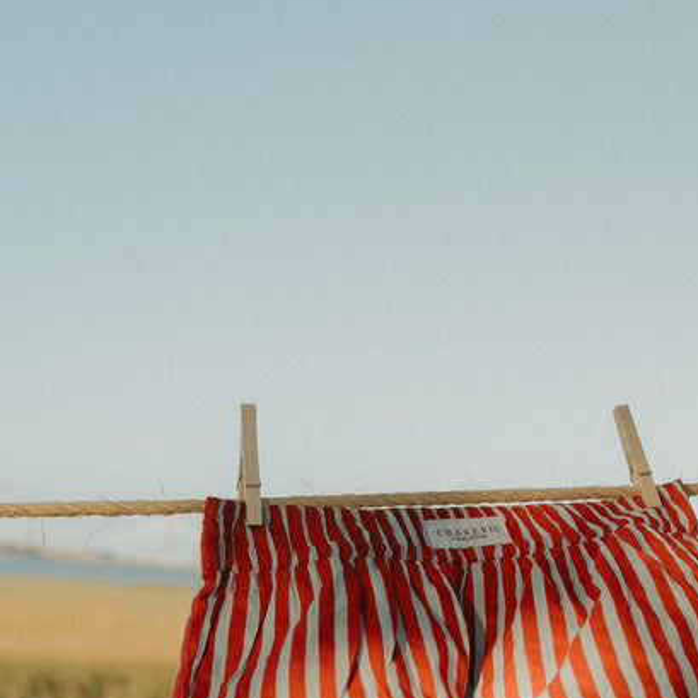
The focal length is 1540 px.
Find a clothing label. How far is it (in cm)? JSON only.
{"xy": [466, 531], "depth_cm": 98.1}
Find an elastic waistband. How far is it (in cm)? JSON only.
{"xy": [424, 529], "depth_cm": 97.9}
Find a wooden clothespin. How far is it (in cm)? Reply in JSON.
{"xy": [250, 468], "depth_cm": 93.9}
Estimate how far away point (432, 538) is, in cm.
97.4
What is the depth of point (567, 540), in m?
0.986
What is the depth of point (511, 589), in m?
0.949
